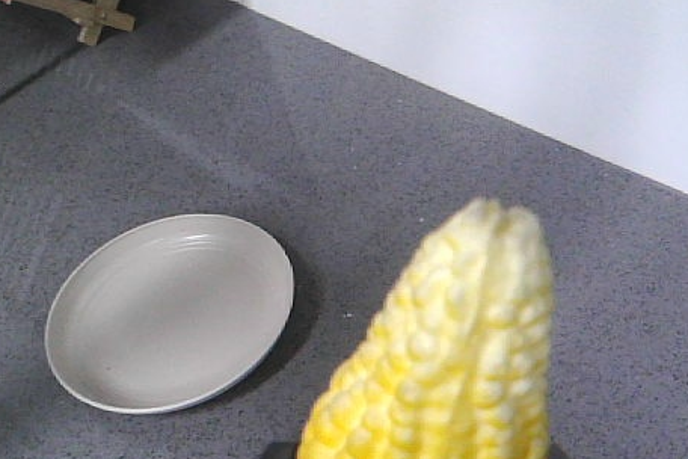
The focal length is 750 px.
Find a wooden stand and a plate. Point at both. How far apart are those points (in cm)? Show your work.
Wooden stand: at (95, 11), depth ≈ 92.6 cm
Plate: at (177, 305), depth ≈ 64.9 cm
Gap across the image ≈ 40.9 cm
Depth gap = 92.6 - 64.9 = 27.7 cm
Distance = √(gap across the image² + depth gap²) = √(40.9² + 27.7²) = 49.4 cm
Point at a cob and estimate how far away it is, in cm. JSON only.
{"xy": [421, 456], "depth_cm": 9.9}
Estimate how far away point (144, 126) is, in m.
0.82
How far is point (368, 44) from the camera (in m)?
0.82
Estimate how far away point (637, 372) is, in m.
0.56
